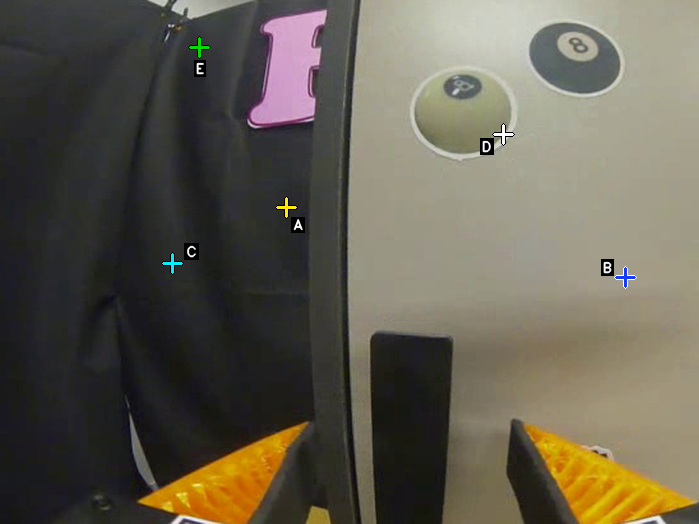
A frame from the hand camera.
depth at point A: 33.8 inches
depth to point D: 6.5 inches
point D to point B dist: 3.6 inches
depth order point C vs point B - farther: point C
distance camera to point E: 37.2 inches
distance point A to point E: 24.5 inches
